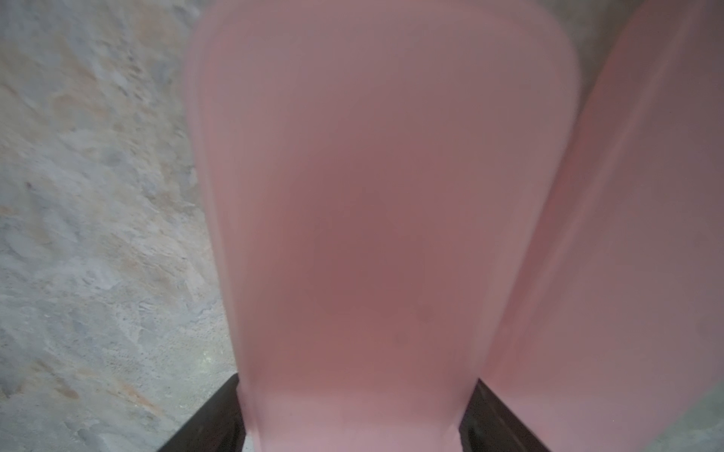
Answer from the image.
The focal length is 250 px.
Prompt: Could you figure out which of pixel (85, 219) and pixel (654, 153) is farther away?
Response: Pixel (85, 219).

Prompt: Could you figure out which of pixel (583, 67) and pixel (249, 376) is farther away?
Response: Pixel (249, 376).

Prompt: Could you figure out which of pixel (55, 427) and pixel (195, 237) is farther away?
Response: Pixel (55, 427).

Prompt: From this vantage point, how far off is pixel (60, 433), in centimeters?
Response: Around 16.7 centimeters.

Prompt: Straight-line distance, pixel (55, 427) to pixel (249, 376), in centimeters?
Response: Around 18.8 centimeters.

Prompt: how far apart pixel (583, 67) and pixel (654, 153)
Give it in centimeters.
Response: Around 3.3 centimeters.

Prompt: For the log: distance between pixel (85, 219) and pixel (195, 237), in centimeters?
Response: Around 4.3 centimeters.

